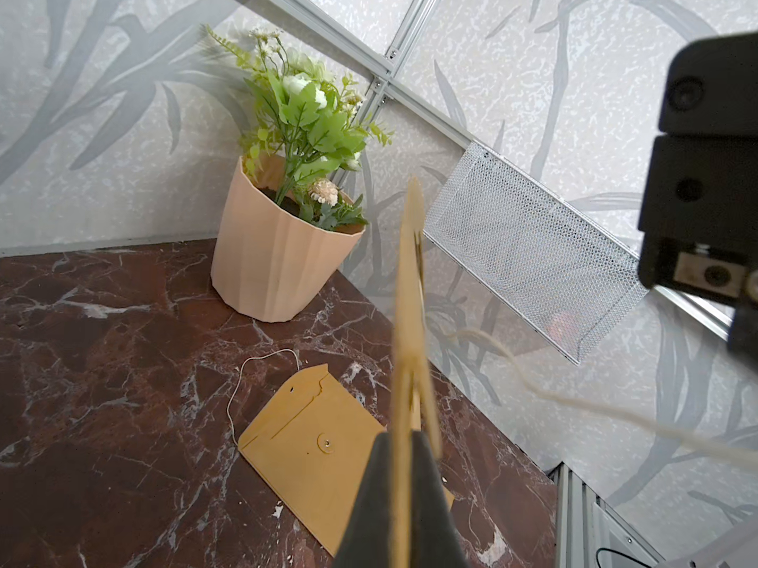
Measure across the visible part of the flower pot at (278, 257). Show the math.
Real span ≈ 16.9 cm
Edge pixels: (225, 205), (320, 288)
Span in the image = sqrt((320 - 225)^2 + (288 - 205)^2) = 126 px
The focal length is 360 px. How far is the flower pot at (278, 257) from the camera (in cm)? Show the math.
Depth = focal length * real span / span in the image = 360 * 16.9 / 126 = 48.3 cm
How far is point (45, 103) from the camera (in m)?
0.385
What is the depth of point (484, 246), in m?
0.639
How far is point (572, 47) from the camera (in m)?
0.636
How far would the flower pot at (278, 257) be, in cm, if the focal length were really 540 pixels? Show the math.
Depth = focal length * real span / span in the image = 540 * 16.9 / 126 = 72.4 cm
